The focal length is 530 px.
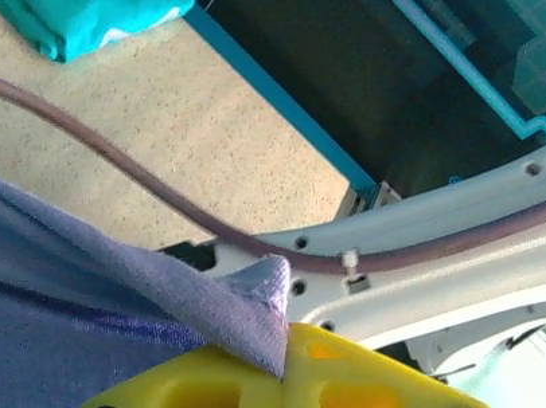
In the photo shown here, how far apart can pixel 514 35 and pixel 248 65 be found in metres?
0.349

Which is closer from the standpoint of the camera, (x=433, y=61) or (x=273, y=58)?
(x=433, y=61)

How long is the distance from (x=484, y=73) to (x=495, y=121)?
68mm

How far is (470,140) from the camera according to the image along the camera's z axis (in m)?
0.699

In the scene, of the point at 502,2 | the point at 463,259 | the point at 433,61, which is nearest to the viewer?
the point at 463,259

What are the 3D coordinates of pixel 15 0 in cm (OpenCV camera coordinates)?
(-25.2, -19.9, 49.4)

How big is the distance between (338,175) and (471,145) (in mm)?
184

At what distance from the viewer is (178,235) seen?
1.717 feet

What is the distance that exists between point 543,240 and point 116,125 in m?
0.444

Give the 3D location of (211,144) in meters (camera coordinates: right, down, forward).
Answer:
(-0.072, -0.071, 0.611)

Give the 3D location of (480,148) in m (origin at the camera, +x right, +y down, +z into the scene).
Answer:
(0.280, -0.076, 0.700)

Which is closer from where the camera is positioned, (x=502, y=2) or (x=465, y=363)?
(x=465, y=363)

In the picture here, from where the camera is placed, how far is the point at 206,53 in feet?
2.238

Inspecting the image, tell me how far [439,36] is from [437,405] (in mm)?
643

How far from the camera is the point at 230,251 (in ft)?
0.702

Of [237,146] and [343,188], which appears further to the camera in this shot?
[343,188]

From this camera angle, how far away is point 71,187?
0.476 m

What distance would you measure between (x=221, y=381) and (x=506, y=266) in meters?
0.152

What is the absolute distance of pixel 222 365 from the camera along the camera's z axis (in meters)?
0.077

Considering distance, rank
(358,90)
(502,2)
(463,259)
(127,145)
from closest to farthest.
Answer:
(463,259), (127,145), (502,2), (358,90)

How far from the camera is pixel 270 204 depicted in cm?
62.5

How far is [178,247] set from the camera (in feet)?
0.718

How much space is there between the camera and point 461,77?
0.653 meters
